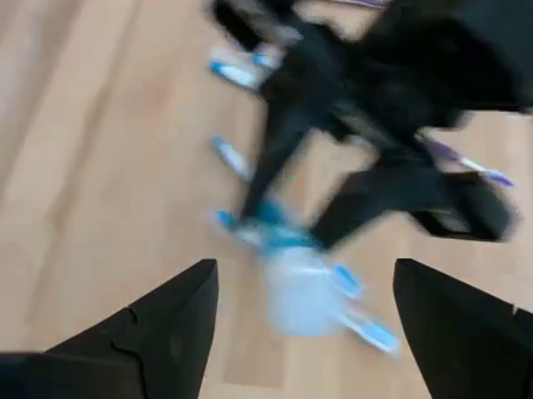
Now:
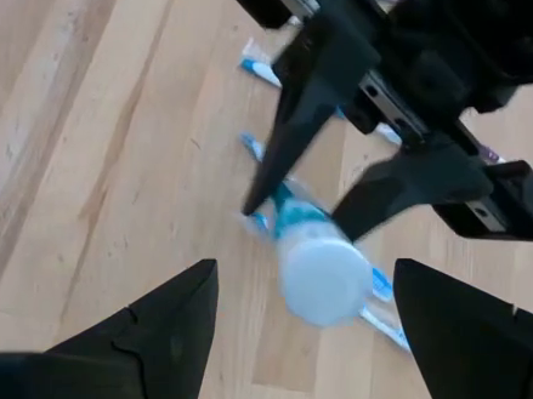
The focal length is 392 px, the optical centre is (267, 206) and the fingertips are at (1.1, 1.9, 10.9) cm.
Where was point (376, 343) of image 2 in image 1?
[346, 339]
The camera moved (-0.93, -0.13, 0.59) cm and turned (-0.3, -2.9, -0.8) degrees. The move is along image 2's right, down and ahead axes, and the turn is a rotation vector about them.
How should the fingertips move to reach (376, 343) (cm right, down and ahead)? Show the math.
Same point in image 1: (346, 339)
Lens distortion: small, but the point shifts too little to triangulate reliably
Depth by eye ≈ 31.4 cm
Right of the camera = (x - centre x) * depth / focal length = (376 - 267) * 31.4 / 392 = 8.7 cm
Down from the camera = (y - centre y) * depth / focal length = (343 - 206) * 31.4 / 392 = 11.0 cm
Offset = (right, down, depth) - fingertips = (8.7, 11.0, 31.4) - (1.1, 1.9, 10.9) = (7.6, 9.1, 20.5) cm
Between the fingers? no
